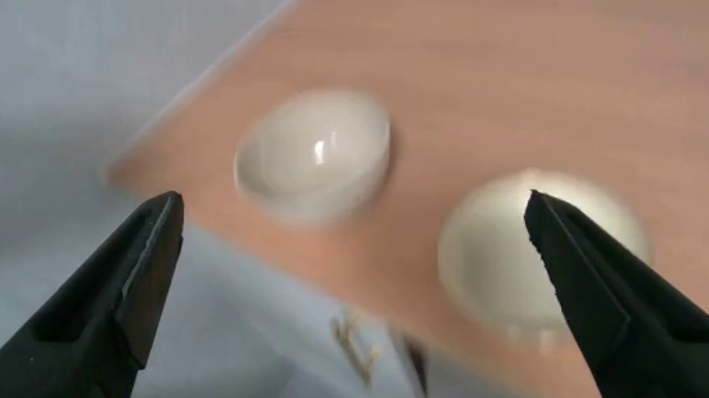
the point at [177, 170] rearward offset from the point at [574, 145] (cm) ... 15
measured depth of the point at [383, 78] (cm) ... 56
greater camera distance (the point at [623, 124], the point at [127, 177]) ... point at [127, 177]
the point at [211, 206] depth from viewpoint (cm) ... 51
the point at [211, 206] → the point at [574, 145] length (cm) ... 37
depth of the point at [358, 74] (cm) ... 58
